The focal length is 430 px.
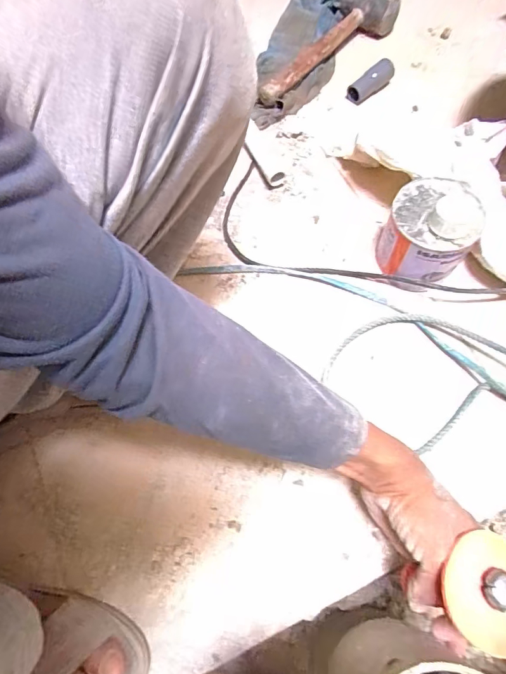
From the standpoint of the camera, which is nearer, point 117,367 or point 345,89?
point 117,367

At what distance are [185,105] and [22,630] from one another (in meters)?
0.365

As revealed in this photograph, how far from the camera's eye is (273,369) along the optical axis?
0.294m

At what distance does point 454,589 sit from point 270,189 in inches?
20.04

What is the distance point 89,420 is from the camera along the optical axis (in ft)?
1.605

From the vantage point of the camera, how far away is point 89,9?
0.622 ft

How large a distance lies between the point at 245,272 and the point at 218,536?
0.313 meters

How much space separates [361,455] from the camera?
32.9cm

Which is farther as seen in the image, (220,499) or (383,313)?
(383,313)

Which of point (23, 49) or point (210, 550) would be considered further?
point (210, 550)

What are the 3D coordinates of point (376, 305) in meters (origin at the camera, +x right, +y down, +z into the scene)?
(0.152, -0.038, 0.529)

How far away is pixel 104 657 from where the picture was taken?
376 mm

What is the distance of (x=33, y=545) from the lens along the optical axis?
0.442m

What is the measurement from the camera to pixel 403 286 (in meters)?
0.539

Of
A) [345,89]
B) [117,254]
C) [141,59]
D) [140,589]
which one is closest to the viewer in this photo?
[141,59]

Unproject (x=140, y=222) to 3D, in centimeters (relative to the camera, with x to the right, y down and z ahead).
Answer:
(-6.9, -7.0, 26.5)

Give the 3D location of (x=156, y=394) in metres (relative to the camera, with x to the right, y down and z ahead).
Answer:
(-0.058, 0.035, 0.262)

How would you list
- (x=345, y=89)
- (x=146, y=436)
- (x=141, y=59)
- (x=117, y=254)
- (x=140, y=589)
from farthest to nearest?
(x=345, y=89) → (x=146, y=436) → (x=140, y=589) → (x=117, y=254) → (x=141, y=59)

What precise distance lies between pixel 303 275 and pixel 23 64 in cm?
39.4

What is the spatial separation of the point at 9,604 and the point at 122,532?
0.409ft

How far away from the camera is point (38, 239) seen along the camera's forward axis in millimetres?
186

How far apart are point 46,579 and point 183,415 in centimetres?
29.0

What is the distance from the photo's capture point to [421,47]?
74.1 centimetres
